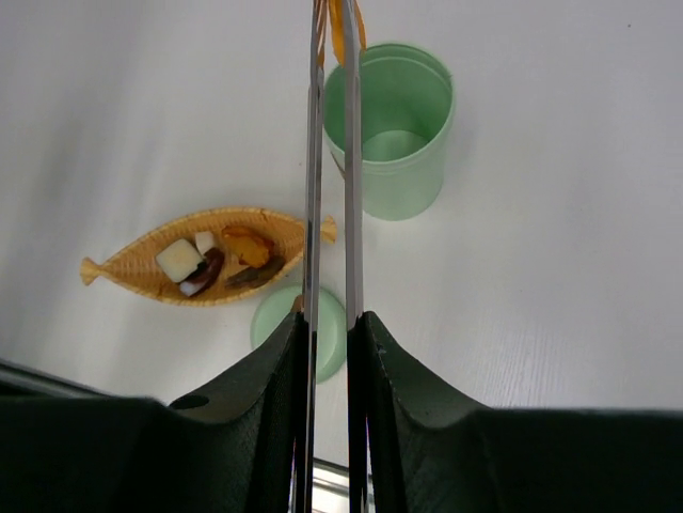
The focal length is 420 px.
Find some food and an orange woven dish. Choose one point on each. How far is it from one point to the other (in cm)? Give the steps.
Food: pixel (252, 248), depth ≈ 44.2 cm
Orange woven dish: pixel (133, 269), depth ≈ 47.4 cm
Offset across the image ≈ 14.4 cm
Depth offset = 47.4 − 44.2 = 3.2 cm
Distance = √(offset across the image² + depth offset²) = √(14.4² + 3.2²) = 14.8 cm
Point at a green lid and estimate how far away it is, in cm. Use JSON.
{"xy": [275, 305], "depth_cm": 44.5}
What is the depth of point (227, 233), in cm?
45.7
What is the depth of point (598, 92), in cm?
44.5
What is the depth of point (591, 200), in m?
0.426
